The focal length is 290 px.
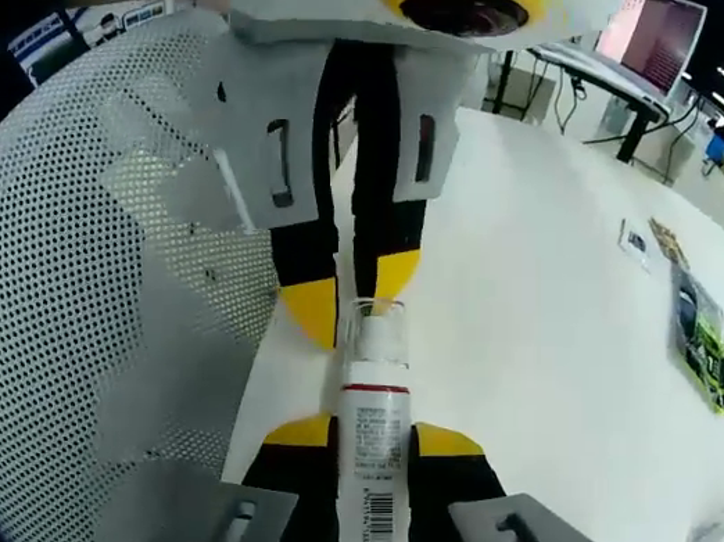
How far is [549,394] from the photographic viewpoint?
12.5cm

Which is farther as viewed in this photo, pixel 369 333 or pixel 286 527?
pixel 369 333

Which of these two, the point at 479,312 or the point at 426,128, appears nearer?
the point at 426,128

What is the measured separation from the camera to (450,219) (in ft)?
0.677

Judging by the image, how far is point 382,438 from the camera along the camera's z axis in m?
0.093

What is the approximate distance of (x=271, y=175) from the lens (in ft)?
0.280

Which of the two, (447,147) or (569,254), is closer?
(447,147)

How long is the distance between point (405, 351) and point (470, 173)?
19.5cm

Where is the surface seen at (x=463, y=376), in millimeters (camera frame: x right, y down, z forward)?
(52, 53, 136)

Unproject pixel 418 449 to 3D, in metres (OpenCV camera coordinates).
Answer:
(0.018, 0.059, 0.083)

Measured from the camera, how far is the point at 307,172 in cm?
8.9

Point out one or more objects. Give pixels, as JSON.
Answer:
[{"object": "green packet", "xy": [703, 337]}, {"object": "clear cap", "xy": [379, 330]}, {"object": "white perforated mesh basket", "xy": [86, 289]}]

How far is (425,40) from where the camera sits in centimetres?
6.1

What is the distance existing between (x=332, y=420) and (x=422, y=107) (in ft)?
0.384

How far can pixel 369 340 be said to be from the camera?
0.118 meters

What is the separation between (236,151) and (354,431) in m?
0.102

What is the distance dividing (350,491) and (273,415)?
58 millimetres

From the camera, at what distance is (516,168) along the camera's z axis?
0.849 ft
